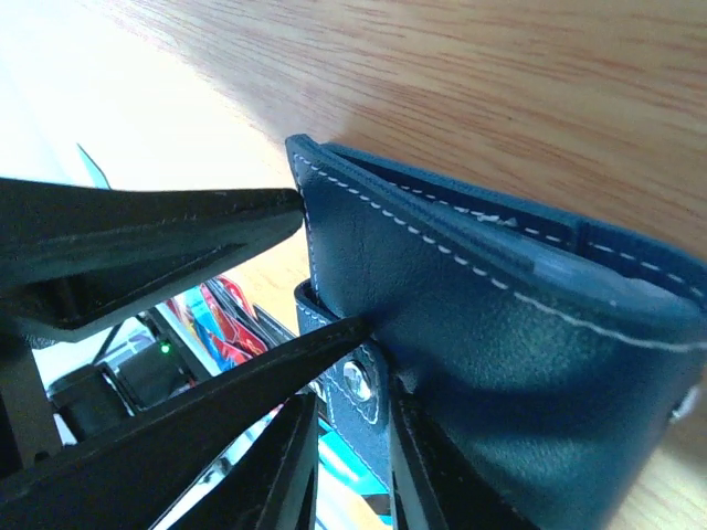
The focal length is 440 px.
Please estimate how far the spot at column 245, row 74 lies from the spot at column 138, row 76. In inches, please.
Around 3.3 in
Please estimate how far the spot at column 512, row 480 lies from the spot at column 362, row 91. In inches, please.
Around 2.8 in
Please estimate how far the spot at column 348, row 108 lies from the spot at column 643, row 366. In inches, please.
Around 2.5 in
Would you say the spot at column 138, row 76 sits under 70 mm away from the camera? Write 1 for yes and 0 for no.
0
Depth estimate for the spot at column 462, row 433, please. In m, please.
Around 0.078 m
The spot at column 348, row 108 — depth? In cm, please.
Around 8.3 cm
